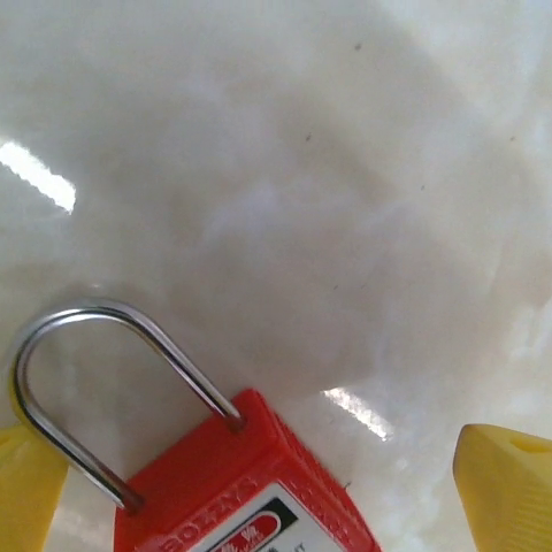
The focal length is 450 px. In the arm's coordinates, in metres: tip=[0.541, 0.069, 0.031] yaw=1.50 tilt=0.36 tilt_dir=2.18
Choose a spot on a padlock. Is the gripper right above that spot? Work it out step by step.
Padlock: pixel (237, 488)
Spot straight below the gripper: (260, 444)
Offset right in the image ≈ -0.007 m
Offset up in the image ≈ -0.001 m
Image right, in the arm's axes = (cos(yaw), sin(yaw)) = (cos(1.50), sin(1.50)) = (0.071, 0.997)
Image up, in the arm's axes = (-sin(yaw), cos(yaw)) = (-0.997, 0.071)
Move = offset right * image right + offset up * image up = -0.007 * (0.071, 0.997) + (-0.001) * (-0.997, 0.071) = (0.001, -0.007) m
Goal = tip + move = (0.541, 0.069) + (0.001, -0.007) = (0.542, 0.062) m
Distance to move = sqrt(0.001^2 + (-0.007)^2) = 0.007 m
Lined up (within 0.02 m)? 0.007 < 0.02, so yes
